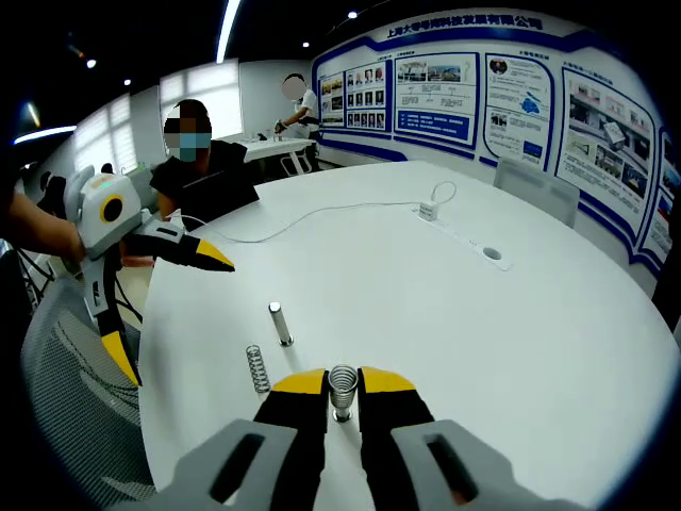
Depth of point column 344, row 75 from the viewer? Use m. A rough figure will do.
I'd estimate 2.74 meters.
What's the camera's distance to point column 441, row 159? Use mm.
2120 millimeters.
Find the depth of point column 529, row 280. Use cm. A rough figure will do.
Somewhere near 30 centimeters.
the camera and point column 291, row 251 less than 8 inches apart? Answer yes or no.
no
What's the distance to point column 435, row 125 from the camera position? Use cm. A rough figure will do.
The camera is 196 centimeters from point column 435, row 125.
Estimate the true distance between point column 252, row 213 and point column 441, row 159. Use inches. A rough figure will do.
Close to 91 inches.
